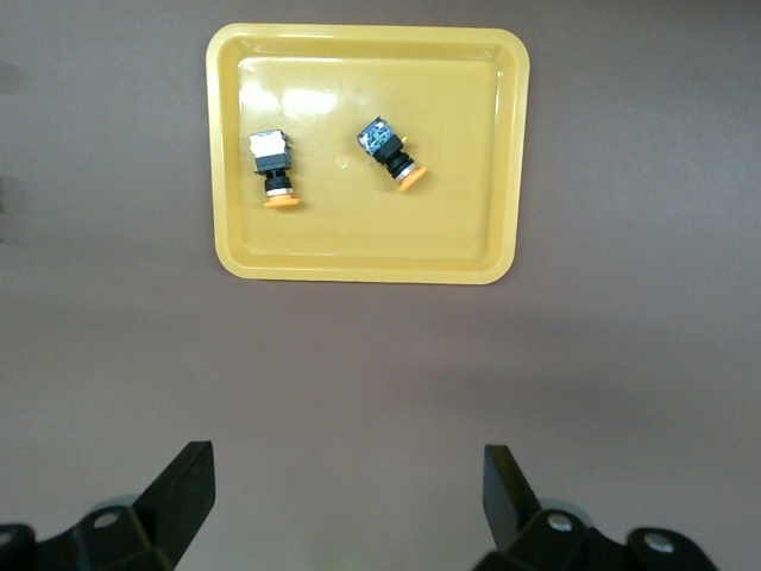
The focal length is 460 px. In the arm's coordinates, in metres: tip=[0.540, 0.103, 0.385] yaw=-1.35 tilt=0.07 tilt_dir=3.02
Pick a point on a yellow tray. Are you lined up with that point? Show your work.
Yellow tray: pixel (369, 271)
Where the gripper would land: (378, 280)
Gap right in the picture ~ -0.011 m
Gap up in the picture ~ 0.010 m
Picture right, in the arm's axes = (cos(yaw), sin(yaw)) = (cos(-1.35), sin(-1.35)) = (0.219, -0.976)
Picture up, in the arm's axes = (-sin(yaw), cos(yaw)) = (0.976, 0.219)
Move = gap right * picture right + gap up * picture up = -0.011 * (0.219, -0.976) + 0.010 * (0.976, 0.219) = (0.007, 0.013) m
Target = tip + move = (0.540, 0.103) + (0.007, 0.013) = (0.547, 0.116) m
Length of the move = sqrt(0.007**2 + 0.013**2) = 0.015 m
Lined up (within 0.02 m)? 0.015 < 0.02, so yes
